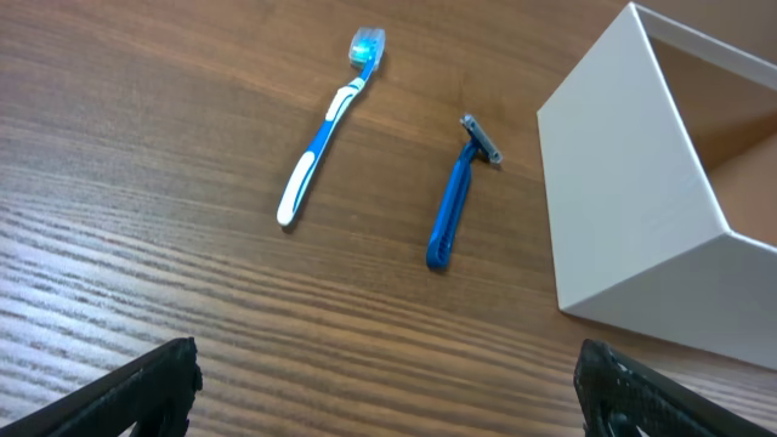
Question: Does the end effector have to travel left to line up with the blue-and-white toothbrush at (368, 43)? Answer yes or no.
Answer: yes

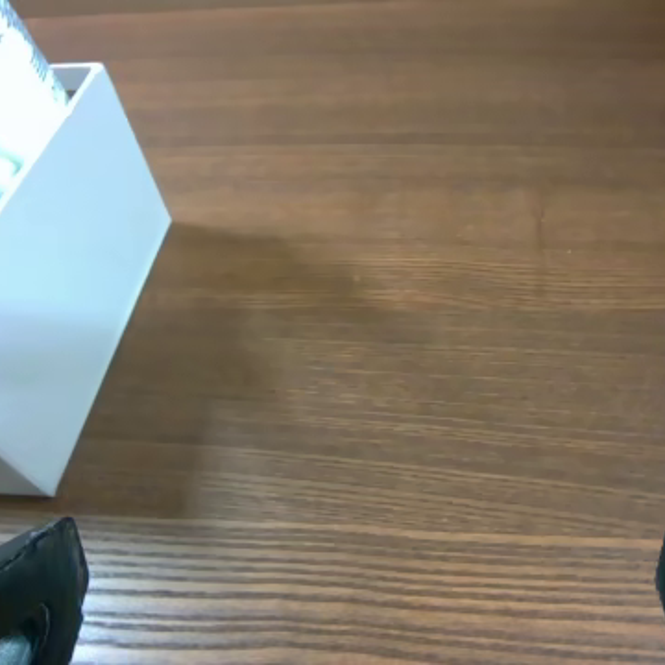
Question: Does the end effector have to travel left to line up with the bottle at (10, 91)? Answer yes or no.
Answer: yes

